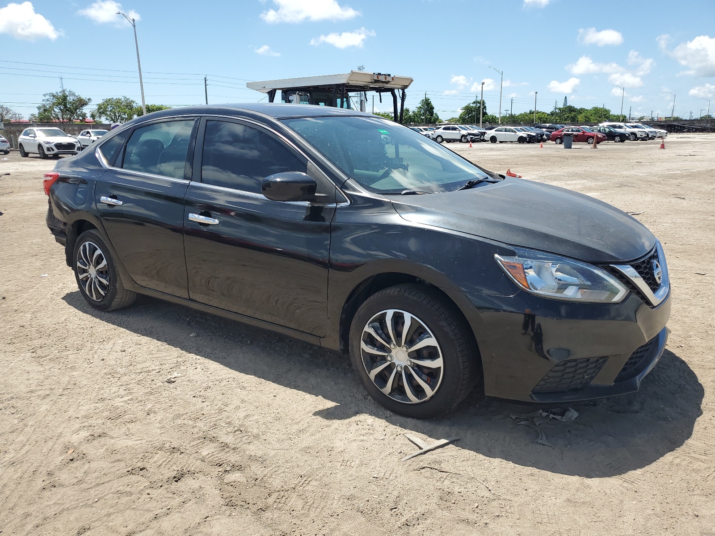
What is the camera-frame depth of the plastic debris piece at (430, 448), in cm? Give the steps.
Opposite edges: (401, 460), (459, 437)
True span parallel to the image plane ≈ 32.5 cm
Span in the image = √((459 - 401)² + (460 - 437)²) = 62 px
Focal length ≈ 570 px
Distance = focal length · true span / span in the image = 570 · 32.5 / 62 = 298.8 cm
